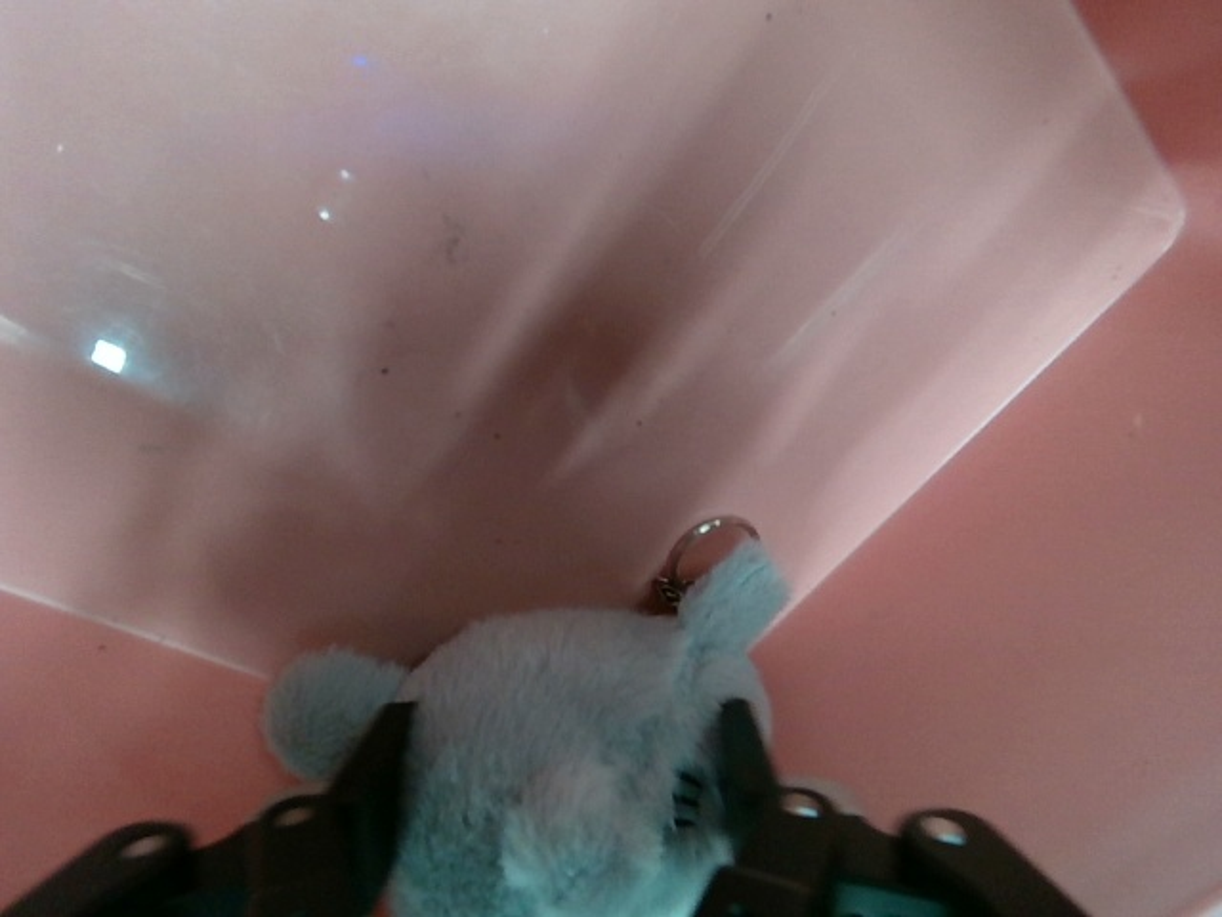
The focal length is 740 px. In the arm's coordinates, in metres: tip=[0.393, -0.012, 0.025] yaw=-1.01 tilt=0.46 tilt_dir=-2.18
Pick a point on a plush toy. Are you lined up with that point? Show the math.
Plush toy: at (562, 765)
Where the gripper would land: (549, 633)
Error right in the image ≈ -0.004 m
Error up in the image ≈ 0.022 m, after correcting for the viewing angle (in raw pixels, the point is below the landing spot)
Image right, in the arm's axes = (cos(yaw), sin(yaw)) = (cos(-1.01), sin(-1.01)) = (0.532, -0.847)
Image up, in the arm's axes = (-sin(yaw), cos(yaw)) = (0.847, 0.532)
Move = error right × image right + error up × image up = -0.004 × (0.532, -0.847) + 0.022 × (0.847, 0.532) = (0.017, 0.015) m
New position = tip + move = (0.393, -0.012) + (0.017, 0.015) = (0.410, 0.003) m
Distance to move = √(0.017² + 0.015²) = 0.023 m
Lined up (within 0.02 m)? 0.023 ≥ 0.02, so no
